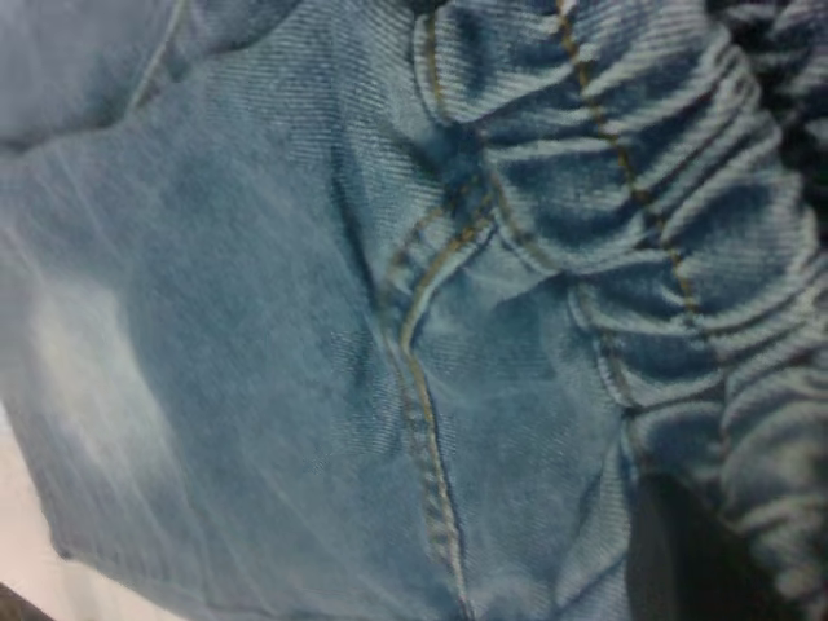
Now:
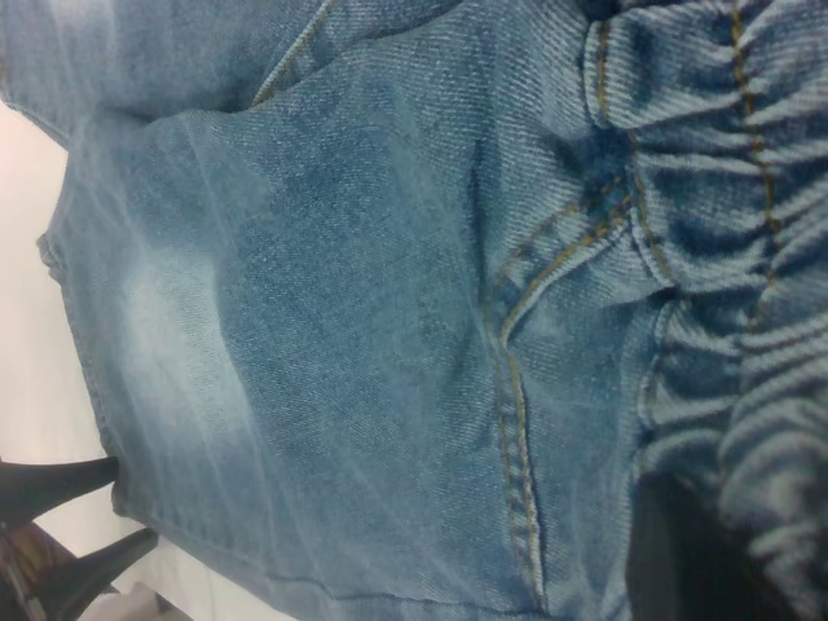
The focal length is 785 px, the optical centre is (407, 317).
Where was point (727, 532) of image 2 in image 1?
on the gripper
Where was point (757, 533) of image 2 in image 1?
on the gripper
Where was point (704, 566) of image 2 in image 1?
on the gripper
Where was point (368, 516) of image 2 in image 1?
[294, 537]
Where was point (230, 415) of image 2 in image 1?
[153, 445]
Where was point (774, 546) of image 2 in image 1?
on the gripper
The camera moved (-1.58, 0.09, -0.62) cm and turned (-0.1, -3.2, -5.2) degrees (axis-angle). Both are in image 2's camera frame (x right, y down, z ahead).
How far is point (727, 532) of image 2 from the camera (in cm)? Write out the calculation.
Same point in image 1: it moves with the camera, so can't triangulate
Depth ≈ 10.7 cm
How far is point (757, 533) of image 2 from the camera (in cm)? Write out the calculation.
Same point in image 1: it moves with the camera, so can't triangulate
Depth ≈ 10.7 cm
